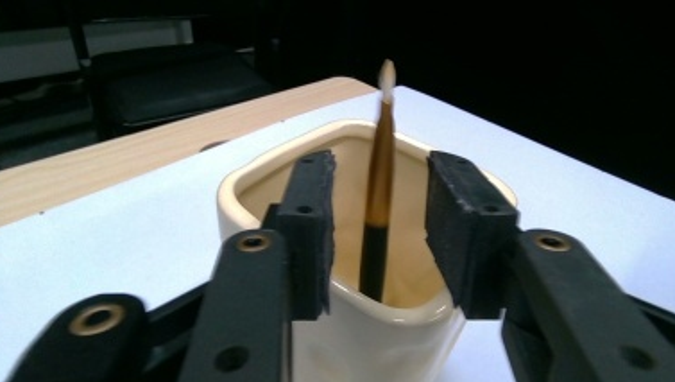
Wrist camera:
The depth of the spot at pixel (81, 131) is 151 centimeters.
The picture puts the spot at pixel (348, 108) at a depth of 43 centimeters.
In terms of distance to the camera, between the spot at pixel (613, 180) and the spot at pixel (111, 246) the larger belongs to the spot at pixel (613, 180).
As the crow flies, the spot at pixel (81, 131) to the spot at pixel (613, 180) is 171 centimeters.
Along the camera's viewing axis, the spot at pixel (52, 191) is 30 centimeters out.
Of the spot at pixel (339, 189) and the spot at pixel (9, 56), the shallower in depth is the spot at pixel (339, 189).
